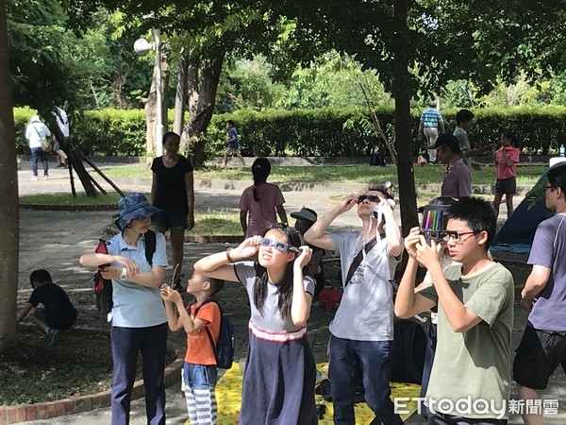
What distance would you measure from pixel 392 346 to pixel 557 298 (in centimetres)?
103

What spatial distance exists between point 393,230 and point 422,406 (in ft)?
3.32

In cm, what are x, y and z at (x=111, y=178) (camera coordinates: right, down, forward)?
(-479, -96, 2464)

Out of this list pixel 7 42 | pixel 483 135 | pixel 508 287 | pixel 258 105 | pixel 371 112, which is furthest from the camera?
pixel 258 105

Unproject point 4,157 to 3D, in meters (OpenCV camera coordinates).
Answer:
(-2.26, -0.45, 7.15)

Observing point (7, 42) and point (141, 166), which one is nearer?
point (7, 42)

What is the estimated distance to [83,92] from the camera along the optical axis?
17.2 m

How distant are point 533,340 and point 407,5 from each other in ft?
17.2

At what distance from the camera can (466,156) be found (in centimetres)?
1072

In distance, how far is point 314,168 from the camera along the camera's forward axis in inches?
1090

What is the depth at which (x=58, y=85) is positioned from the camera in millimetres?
16250

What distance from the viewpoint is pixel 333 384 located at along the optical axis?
5.23m

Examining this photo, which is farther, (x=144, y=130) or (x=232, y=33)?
(x=144, y=130)

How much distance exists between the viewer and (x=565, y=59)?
8.34 m

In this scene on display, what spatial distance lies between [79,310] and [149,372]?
13.5 ft

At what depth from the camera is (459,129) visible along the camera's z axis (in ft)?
36.2

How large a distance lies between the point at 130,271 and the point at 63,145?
14.3 meters

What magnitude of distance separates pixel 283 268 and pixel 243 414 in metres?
0.83

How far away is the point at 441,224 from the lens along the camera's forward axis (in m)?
4.12

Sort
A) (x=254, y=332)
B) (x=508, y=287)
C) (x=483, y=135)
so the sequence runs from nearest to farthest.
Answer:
1. (x=508, y=287)
2. (x=254, y=332)
3. (x=483, y=135)

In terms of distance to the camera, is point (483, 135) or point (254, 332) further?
point (483, 135)

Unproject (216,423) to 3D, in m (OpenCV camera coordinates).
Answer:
(-0.43, 1.38, 5.75)

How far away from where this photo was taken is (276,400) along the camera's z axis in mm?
4781
